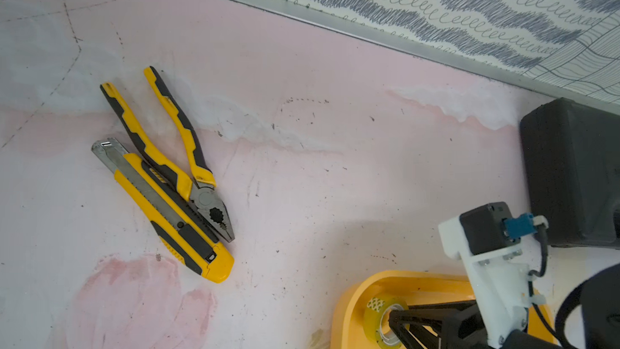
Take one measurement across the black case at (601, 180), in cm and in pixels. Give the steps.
Real size ≈ 18.3 cm
Edge pixels: (590, 107), (611, 247)
Size in the image = √((611 − 590)² + (247 − 107)²) = 142 px
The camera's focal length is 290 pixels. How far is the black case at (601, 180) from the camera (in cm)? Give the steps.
Depth = focal length × real size ÷ size in the image = 290 × 18.3 ÷ 142 = 37.4 cm
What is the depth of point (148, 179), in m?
0.25
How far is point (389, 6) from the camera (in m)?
0.38
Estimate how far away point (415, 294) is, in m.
0.32
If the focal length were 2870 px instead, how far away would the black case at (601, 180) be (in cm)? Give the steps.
Depth = focal length × real size ÷ size in the image = 2870 × 18.3 ÷ 142 = 369.9 cm
